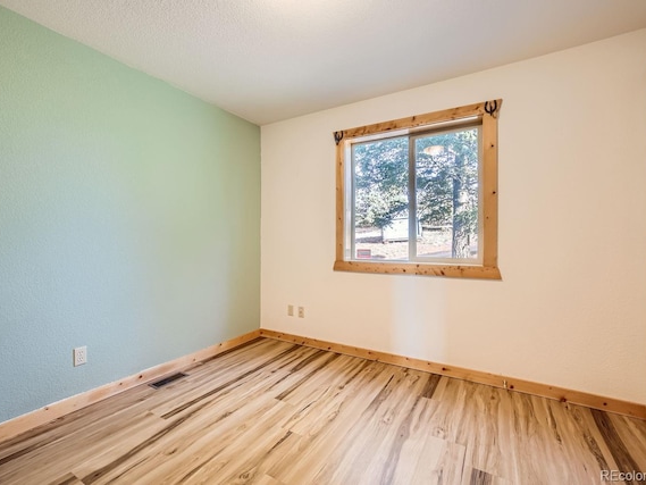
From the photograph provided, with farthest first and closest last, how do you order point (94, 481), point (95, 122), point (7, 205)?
point (95, 122) → point (7, 205) → point (94, 481)

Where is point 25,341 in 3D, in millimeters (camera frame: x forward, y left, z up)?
(1639, 1767, -586)

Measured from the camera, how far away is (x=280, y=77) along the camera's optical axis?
7.69ft

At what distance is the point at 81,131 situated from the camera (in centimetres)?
187

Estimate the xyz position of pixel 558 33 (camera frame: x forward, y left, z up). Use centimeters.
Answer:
(190, -147, 132)

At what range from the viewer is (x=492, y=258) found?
228 cm

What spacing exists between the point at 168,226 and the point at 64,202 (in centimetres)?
72

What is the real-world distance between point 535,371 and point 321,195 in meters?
2.25

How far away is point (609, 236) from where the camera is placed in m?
1.97

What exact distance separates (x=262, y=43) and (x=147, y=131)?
115 cm

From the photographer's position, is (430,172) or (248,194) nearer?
(430,172)

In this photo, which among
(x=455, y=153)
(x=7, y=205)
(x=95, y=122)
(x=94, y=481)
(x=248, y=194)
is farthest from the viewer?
(x=248, y=194)

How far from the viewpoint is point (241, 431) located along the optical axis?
167cm

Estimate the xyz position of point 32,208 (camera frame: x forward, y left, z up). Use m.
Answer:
(1.67, 1.75, 0.21)

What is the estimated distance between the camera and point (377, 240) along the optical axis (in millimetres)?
2857

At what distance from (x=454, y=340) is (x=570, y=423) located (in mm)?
781

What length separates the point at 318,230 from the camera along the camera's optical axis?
3.05 m

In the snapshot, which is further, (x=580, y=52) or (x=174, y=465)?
(x=580, y=52)

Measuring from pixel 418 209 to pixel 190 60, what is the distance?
217 centimetres

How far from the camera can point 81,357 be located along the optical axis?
1.87 meters

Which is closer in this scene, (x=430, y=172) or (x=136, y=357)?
(x=136, y=357)

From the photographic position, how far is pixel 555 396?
208 centimetres

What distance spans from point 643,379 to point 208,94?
3796 mm
